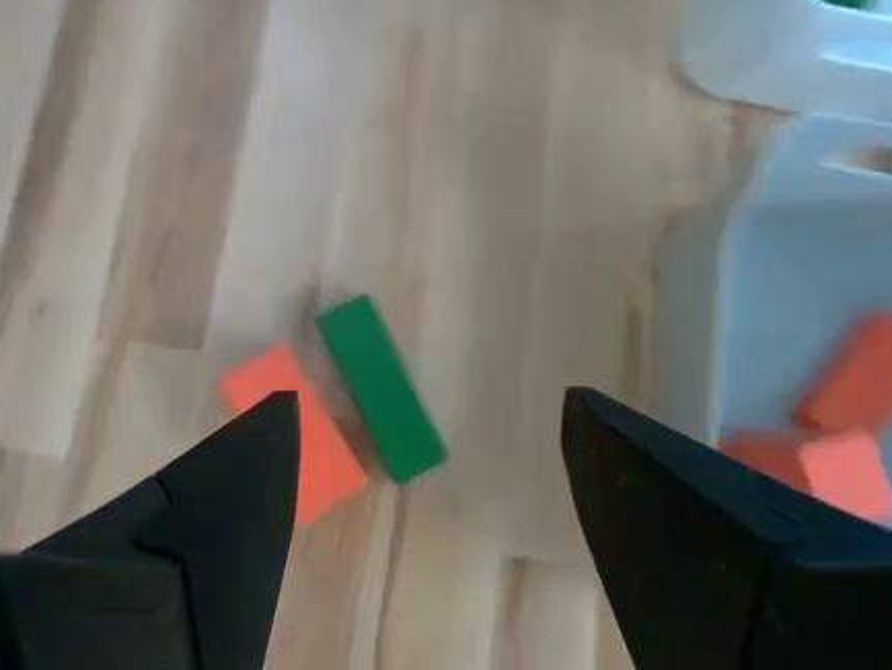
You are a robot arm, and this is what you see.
> Sharing only one half of the picture, right or left, which half would mostly leave out the red block at (x=827, y=465)?
left
> Which direction, left or right in the image, do you nudge the salmon block at (x=878, y=373) to move it farther from the green block at (x=352, y=327)?
right
> From the camera's view, a person staring at the green block at (x=352, y=327) hears 'look at the red block at (x=827, y=465)'. Which way do they turn, right or left?
right
> With pixel rows counted downward from the top edge, which has the smaller row number, the red block at (x=827, y=465) or the green block at (x=352, y=327)?
the green block
